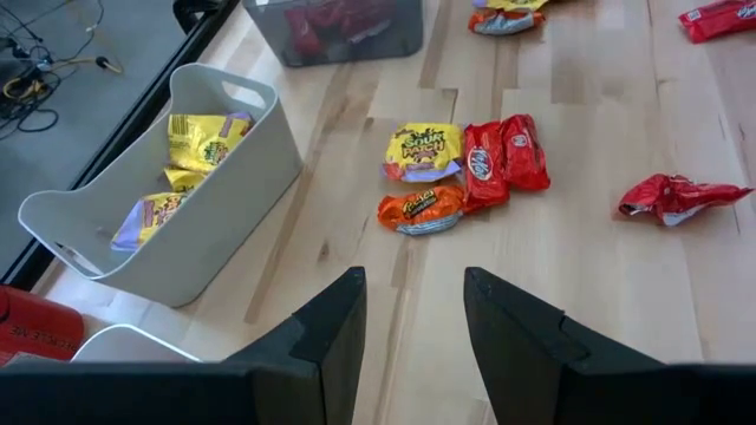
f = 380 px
Input: Is the white bin near (167, 272) closer to the image's left edge than to its right edge?
Output: Yes
Input: If the right half of the photo were blacked out, could you still see the white bin near (167, 272)?
Output: Yes
